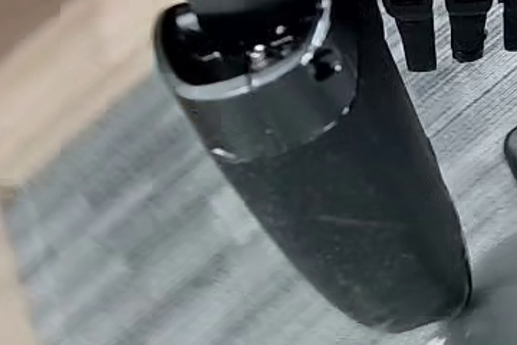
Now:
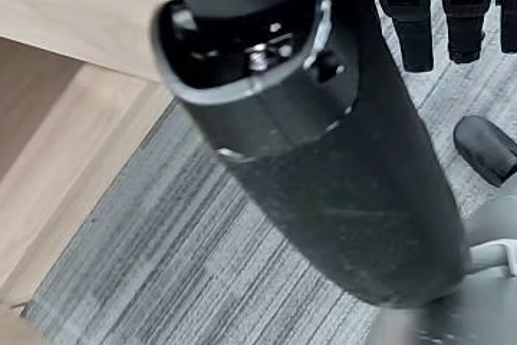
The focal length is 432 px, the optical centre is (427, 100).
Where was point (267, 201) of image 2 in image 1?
on the gripper
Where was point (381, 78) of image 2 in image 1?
on the gripper
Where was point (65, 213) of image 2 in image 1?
[73, 107]
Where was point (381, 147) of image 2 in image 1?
on the gripper
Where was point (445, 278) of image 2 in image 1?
on the gripper
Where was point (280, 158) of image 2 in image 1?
on the gripper
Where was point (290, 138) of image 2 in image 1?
on the gripper
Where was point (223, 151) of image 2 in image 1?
on the gripper
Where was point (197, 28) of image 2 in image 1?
on the gripper
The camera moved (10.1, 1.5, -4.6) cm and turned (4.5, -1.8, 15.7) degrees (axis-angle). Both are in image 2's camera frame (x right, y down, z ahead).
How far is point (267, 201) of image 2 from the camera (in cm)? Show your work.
In image 1: it moves with the camera, so can't triangulate
Depth: about 7.8 cm
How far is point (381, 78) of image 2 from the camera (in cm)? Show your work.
In image 1: it moves with the camera, so can't triangulate
Depth: about 7.1 cm
